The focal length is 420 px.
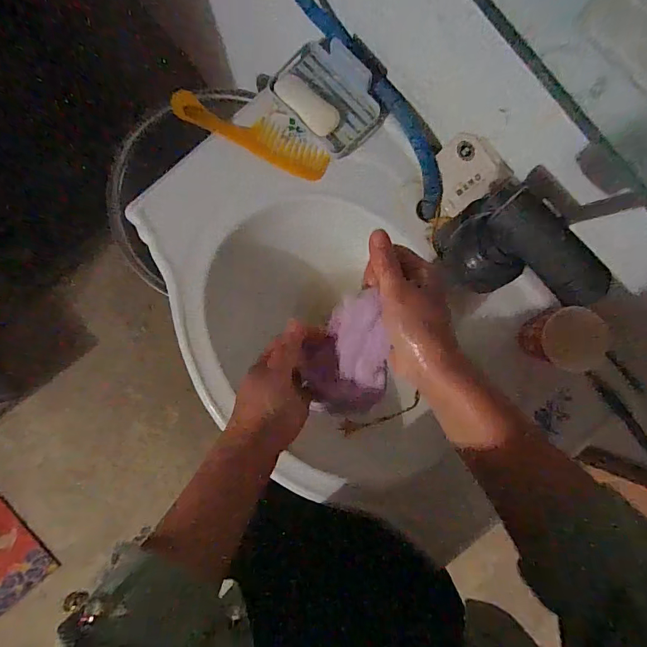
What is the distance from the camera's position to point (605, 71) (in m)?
0.19

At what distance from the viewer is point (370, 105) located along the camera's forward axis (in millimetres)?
504

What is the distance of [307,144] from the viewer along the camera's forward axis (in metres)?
0.52

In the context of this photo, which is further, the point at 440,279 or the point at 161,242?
the point at 161,242

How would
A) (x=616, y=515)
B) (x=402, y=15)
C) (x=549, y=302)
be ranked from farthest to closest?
1. (x=549, y=302)
2. (x=402, y=15)
3. (x=616, y=515)

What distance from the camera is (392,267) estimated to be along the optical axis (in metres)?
0.34

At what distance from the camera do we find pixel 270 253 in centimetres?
54.4

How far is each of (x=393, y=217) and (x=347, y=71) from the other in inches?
7.13

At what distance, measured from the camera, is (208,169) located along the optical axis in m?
0.52

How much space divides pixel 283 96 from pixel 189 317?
0.957 feet

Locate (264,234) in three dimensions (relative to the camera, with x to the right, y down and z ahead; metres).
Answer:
(-0.076, -0.114, 0.539)

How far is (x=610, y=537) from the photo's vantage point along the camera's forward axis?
0.30 metres

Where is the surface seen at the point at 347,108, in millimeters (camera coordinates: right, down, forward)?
(30, -263, 513)

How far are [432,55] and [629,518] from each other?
1.537 feet

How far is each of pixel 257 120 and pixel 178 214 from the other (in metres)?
0.15

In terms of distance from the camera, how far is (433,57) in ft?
1.50

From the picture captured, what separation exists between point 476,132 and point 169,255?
379mm

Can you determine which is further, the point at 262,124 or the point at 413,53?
the point at 262,124

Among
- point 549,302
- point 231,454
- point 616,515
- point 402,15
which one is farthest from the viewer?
point 549,302

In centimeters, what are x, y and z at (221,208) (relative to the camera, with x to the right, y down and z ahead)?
(-12.7, -14.3, 52.5)

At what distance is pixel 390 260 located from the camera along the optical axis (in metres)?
0.34

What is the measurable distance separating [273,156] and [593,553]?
0.51 metres
